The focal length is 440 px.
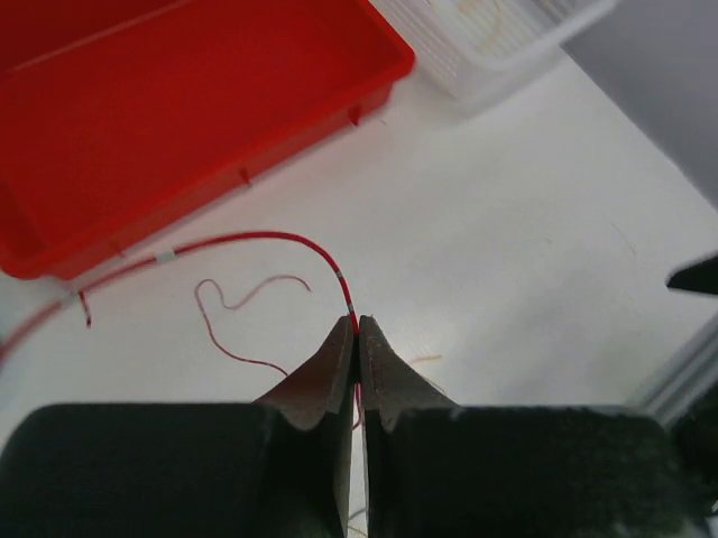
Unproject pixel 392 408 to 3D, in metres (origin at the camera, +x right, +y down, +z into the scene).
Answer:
(0.008, 0.021, 0.072)

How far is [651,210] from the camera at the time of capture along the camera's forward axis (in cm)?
52.5

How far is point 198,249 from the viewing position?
1.496ft

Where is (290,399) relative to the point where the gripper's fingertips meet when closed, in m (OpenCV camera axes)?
(-0.008, 0.004, -0.071)

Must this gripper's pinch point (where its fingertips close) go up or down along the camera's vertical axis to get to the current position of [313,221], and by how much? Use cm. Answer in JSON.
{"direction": "up", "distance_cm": 8.2}

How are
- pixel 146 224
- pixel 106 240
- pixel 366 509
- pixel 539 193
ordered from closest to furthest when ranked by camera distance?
pixel 366 509 → pixel 106 240 → pixel 146 224 → pixel 539 193

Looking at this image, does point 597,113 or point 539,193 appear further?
point 597,113

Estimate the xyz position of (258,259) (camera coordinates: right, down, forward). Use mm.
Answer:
(-90, -22, 459)

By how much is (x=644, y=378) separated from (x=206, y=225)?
19.91 inches

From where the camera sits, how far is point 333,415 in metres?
0.070

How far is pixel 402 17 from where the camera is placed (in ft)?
1.599

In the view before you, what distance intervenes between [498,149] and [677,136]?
0.275 metres

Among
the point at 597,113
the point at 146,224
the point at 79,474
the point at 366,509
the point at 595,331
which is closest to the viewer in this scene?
the point at 79,474

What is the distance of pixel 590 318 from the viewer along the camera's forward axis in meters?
0.475

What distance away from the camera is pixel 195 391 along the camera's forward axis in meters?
0.417

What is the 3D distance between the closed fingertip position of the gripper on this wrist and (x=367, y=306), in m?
0.307

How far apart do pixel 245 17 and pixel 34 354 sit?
0.455m

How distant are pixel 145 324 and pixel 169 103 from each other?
0.254 m

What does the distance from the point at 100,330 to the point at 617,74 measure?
2.397 feet

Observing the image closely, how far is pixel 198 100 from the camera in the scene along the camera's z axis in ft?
1.640

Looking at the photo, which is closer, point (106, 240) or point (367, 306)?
point (106, 240)

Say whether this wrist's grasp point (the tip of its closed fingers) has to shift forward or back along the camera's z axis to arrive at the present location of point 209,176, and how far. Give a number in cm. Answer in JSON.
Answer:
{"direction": "forward", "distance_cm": 24.7}

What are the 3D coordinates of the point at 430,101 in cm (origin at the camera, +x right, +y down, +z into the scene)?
(11.0, -22.5, 53.7)

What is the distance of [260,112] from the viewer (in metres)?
0.502

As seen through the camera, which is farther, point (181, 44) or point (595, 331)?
point (181, 44)

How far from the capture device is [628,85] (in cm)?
58.3

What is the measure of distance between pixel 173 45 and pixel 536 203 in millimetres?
476
